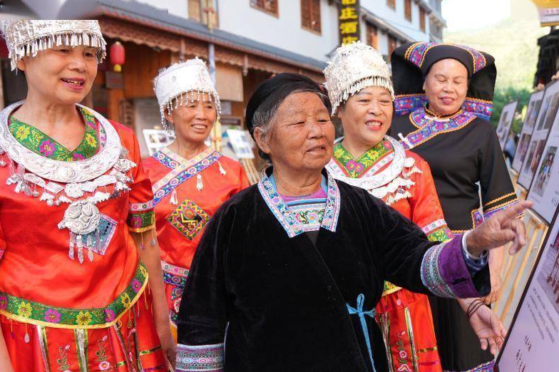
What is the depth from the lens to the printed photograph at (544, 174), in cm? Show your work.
Opposite edges: (554, 146), (535, 193)
Physical span across the line of sight ≈ 26.1 cm
Apparent span = √((554 − 535)² + (193 − 146)²) = 51 px
Focal length ≈ 580 px
Distance = focal length × physical span / apparent span = 580 × 26.1 / 51 = 296.8 cm
